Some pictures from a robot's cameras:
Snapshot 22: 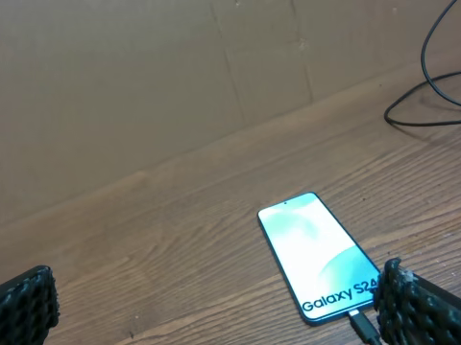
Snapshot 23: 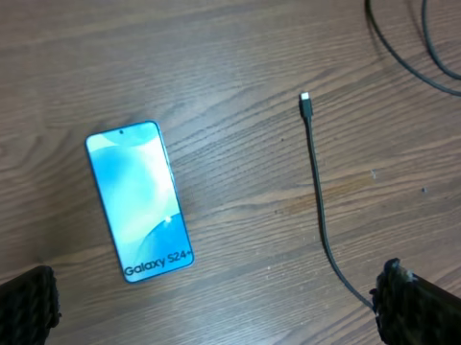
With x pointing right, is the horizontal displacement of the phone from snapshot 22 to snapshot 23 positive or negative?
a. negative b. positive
a

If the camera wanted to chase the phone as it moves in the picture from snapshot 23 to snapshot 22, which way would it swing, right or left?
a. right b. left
a

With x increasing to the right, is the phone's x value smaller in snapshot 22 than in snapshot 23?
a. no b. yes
a

